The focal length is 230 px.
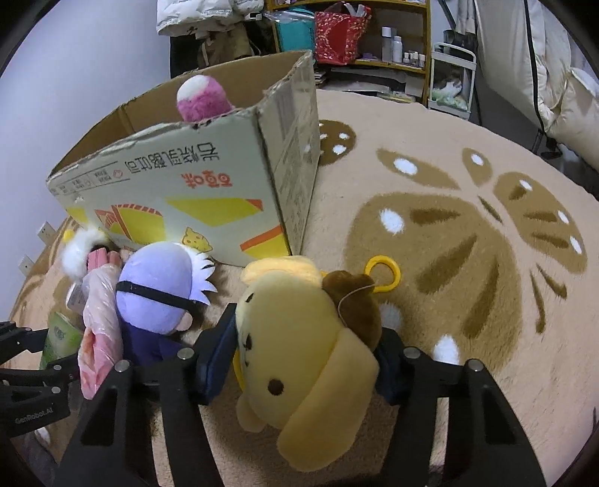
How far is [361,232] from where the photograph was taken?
0.164 meters

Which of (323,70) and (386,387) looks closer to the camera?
(386,387)

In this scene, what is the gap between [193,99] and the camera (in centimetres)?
9.0

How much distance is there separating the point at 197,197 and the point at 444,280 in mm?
158

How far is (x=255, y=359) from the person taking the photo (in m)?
0.079

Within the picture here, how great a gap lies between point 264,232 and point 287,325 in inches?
2.15

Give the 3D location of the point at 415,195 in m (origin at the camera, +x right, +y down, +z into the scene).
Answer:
(0.103, -0.047, 0.182)

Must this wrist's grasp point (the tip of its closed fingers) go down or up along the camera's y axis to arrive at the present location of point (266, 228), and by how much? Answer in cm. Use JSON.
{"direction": "up", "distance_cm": 4.7}

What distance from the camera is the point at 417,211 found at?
0.170 meters

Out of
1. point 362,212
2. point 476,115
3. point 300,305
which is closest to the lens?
point 300,305

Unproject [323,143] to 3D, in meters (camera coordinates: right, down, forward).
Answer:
(0.028, -0.120, 0.245)

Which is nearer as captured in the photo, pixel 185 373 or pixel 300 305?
pixel 185 373

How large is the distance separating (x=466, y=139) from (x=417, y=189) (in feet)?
0.629

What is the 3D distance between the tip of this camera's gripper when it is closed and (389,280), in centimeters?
6.0

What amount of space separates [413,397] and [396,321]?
0.075m

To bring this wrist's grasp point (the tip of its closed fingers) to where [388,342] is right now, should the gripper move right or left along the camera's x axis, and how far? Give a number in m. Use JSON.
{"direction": "right", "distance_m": 0.036}

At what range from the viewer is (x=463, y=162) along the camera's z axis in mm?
211

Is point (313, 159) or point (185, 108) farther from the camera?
point (313, 159)

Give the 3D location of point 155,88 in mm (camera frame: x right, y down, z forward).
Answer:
(-155, -173, 170)

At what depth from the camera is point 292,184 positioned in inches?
4.74

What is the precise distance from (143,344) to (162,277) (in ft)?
0.141

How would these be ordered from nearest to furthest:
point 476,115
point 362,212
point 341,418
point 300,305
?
point 341,418 → point 300,305 → point 362,212 → point 476,115

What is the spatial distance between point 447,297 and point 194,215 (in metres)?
0.163

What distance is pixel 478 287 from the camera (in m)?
0.126

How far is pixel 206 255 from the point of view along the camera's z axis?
0.144 meters

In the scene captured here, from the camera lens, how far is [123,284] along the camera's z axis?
0.359 ft

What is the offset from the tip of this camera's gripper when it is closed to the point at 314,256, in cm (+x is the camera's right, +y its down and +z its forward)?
(1.0, -3.1, 2.8)
